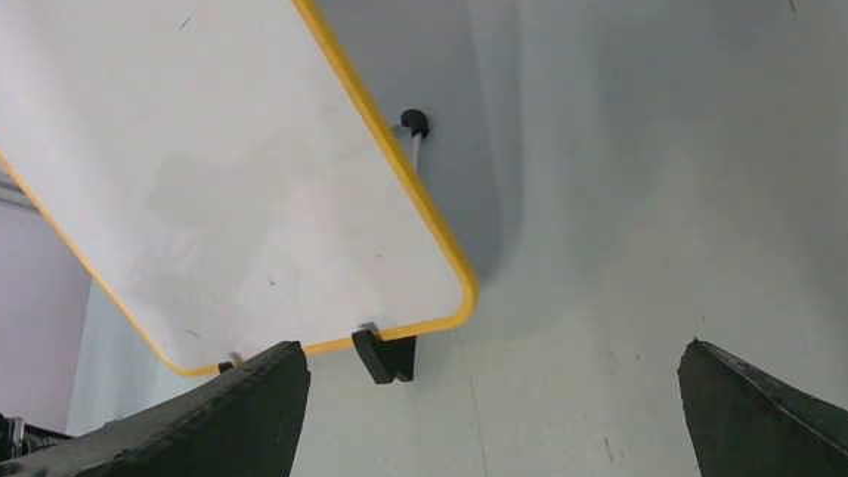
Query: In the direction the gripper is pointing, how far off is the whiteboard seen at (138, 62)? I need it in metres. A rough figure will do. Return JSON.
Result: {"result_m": 0.19}
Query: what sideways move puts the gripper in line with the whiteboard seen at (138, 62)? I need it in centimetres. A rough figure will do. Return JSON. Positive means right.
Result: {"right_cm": -17}
